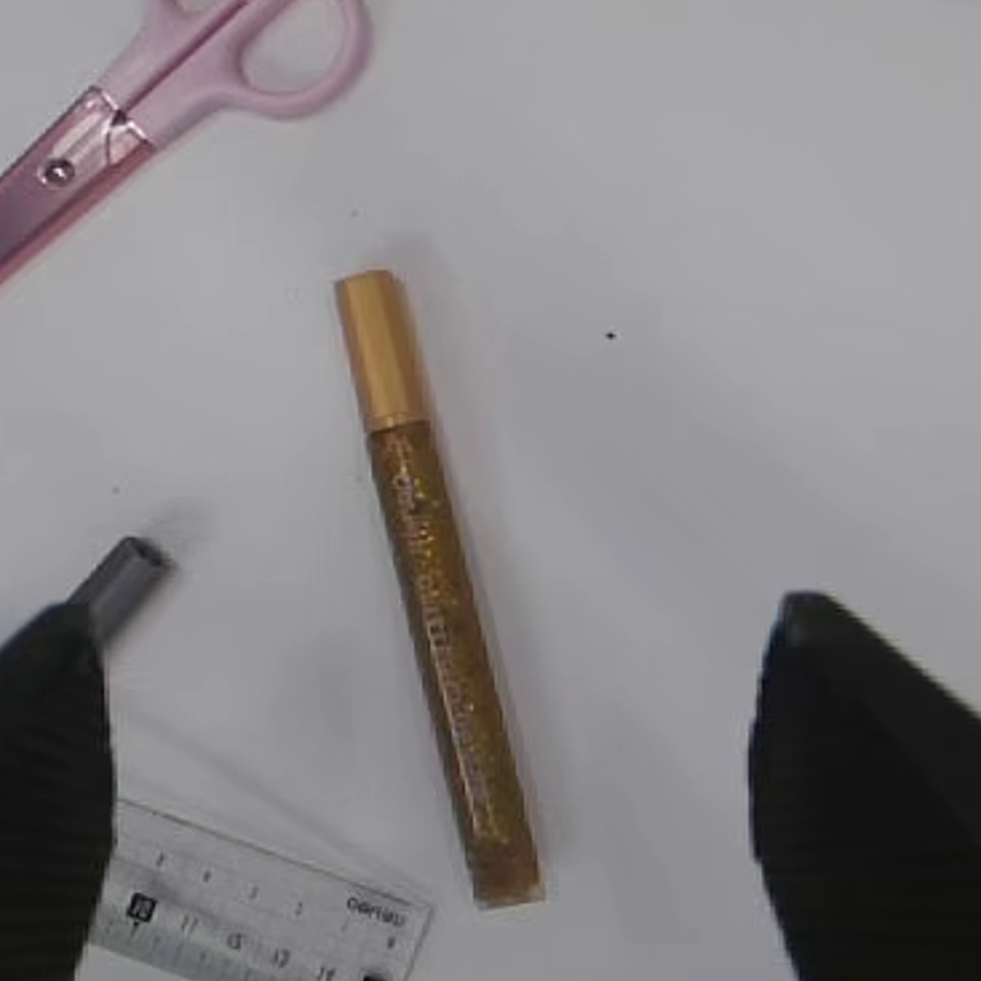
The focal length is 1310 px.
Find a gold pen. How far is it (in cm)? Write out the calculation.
Position in the image: (434, 573)
Endpoints: (363, 276), (512, 903)
Span in the image = sqrt((512 - 363)^2 + (903 - 276)^2) = 644 px
True span: about 12.8 cm
Distance from the camera = focal length * true span / span in the image = 1310 * 12.8 / 644 = 26.0 cm
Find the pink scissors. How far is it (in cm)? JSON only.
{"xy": [177, 76], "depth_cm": 27.7}
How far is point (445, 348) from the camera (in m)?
0.28
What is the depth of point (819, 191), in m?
0.27
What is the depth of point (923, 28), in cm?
26.9
